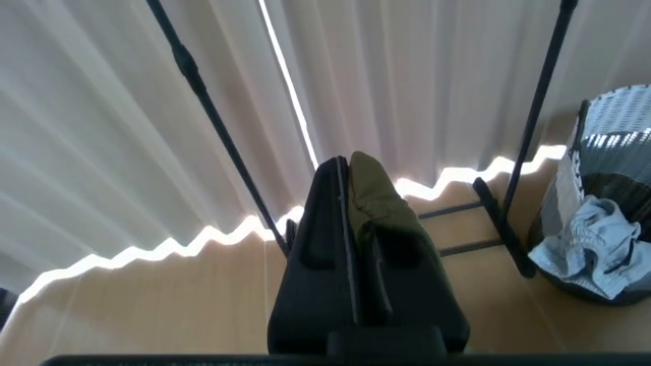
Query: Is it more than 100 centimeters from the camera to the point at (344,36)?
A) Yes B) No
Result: B) No
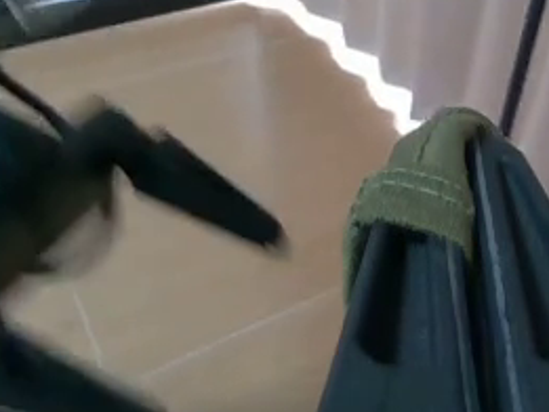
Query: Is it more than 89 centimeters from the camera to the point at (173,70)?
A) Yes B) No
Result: A) Yes
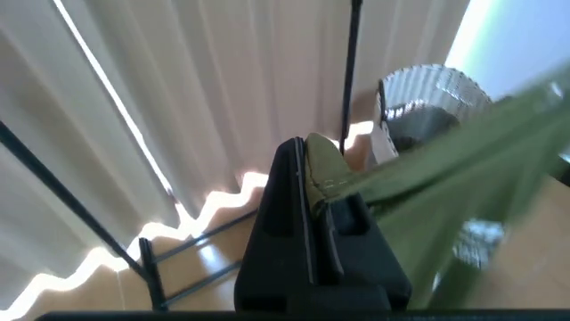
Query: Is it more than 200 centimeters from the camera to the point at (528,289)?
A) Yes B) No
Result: B) No
